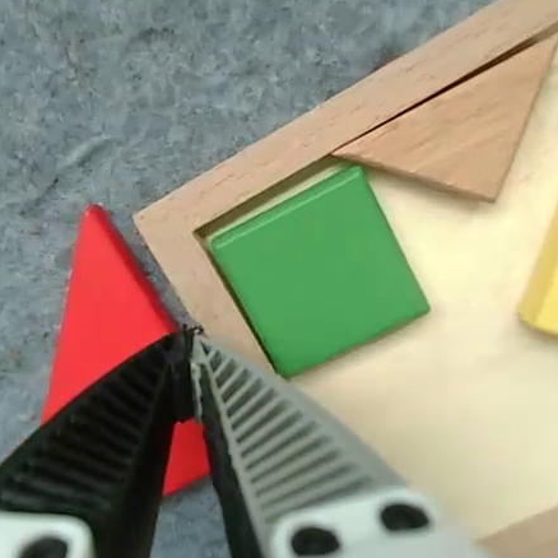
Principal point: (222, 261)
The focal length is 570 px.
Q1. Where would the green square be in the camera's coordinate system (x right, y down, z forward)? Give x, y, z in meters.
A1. (0.020, 0.001, 0.124)

